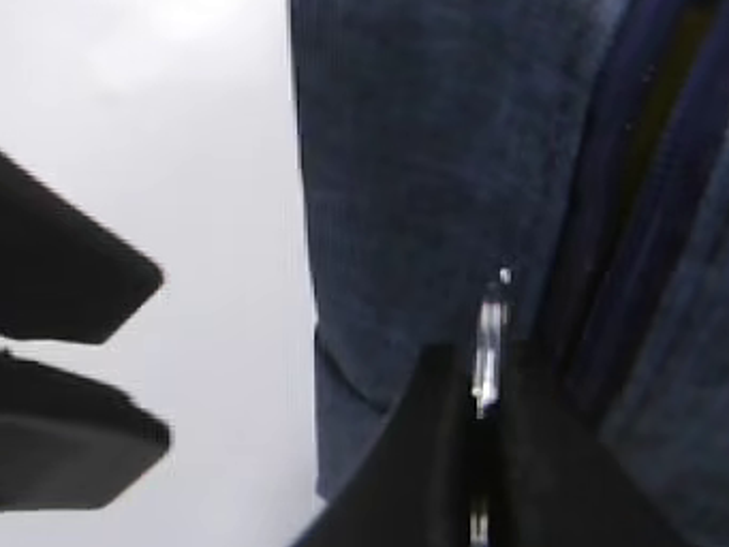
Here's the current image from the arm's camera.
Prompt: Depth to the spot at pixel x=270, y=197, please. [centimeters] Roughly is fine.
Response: 35

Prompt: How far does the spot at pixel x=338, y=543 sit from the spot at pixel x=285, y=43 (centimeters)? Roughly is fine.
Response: 34

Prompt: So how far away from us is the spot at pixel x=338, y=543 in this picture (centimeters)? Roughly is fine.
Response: 8

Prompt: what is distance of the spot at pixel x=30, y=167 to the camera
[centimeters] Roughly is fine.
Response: 39

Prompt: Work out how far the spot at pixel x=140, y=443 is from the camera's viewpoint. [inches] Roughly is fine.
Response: 6

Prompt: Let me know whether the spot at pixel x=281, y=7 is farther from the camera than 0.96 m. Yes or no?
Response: no

